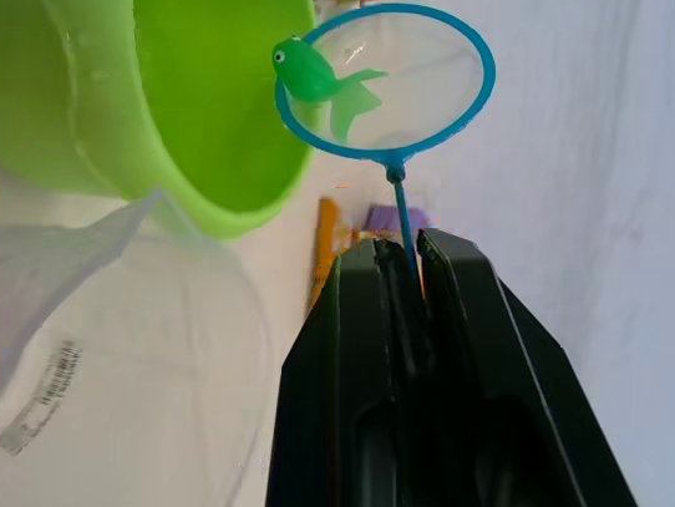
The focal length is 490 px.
The Euclidean distance from pixel 298,130 to the green fish near 318,77 measures 2 cm.
Between pixel 65,37 and pixel 340,334, the distance is 11 cm.
Between pixel 651,172 and pixel 599,157, the distance is 6 cm.
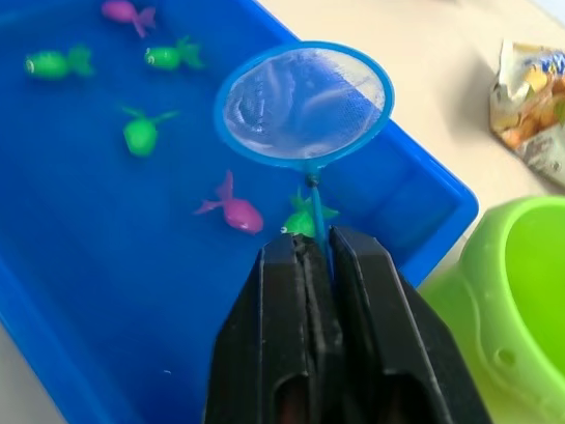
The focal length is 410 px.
The Euclidean distance from the pink fish near 231,213 to pixel 67,67 measures 15 cm.
Between pixel 548,158 and pixel 55,372, the distance is 38 cm.
Between pixel 24,308 and pixel 341,320, the distance is 11 cm.
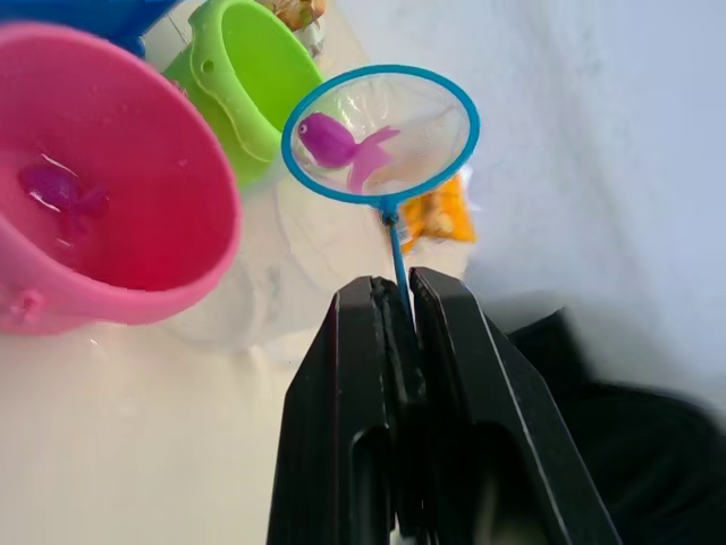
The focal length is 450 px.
The Euclidean distance from pixel 100,368 to the pink bucket near 109,193 measures 9 cm.
Between the magenta fish near 340,144 and pixel 14,198, the distance is 16 cm.
Between pixel 322,349 and pixel 95,195, the distance is 21 cm.
